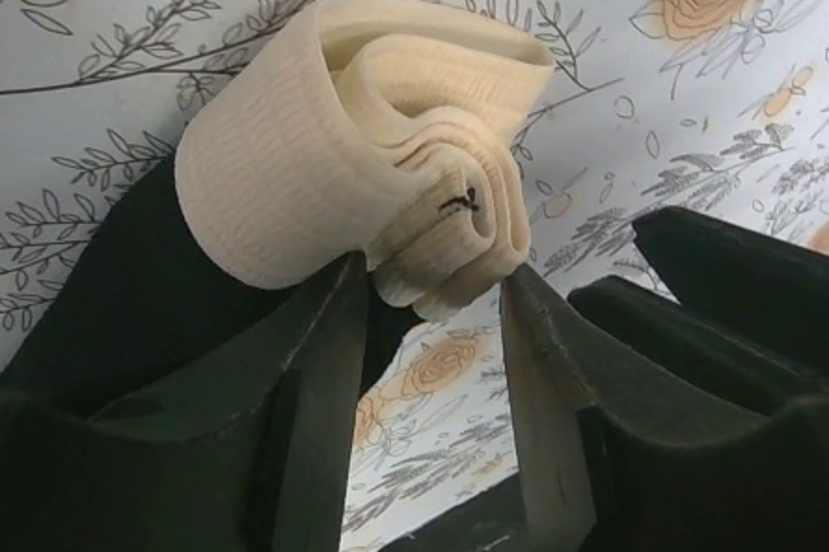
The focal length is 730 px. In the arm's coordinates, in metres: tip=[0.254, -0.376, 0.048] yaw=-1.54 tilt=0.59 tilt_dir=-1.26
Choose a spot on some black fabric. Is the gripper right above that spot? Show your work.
Black fabric: pixel (144, 306)
Where the gripper would land: (431, 272)
Error right in the picture ≈ -0.052 m
Error up in the picture ≈ 0.010 m, after correcting for the viewing angle (in raw pixels, the point is below the landing spot)
Picture right, in the arm's axes = (cos(yaw), sin(yaw)) = (cos(-1.54), sin(-1.54)) = (0.031, -1.000)
Picture up, in the arm's axes = (-sin(yaw), cos(yaw)) = (1.000, 0.031)
Move = error right × picture right + error up × picture up = -0.052 × (0.031, -1.000) + 0.010 × (1.000, 0.031) = (0.008, 0.052) m
Goal = tip + move = (0.254, -0.376) + (0.008, 0.052) = (0.262, -0.324) m
Length of the move = √(0.008² + 0.052²) = 0.053 m
Lined up (within 0.02 m)? 0.053 ≥ 0.02, so no
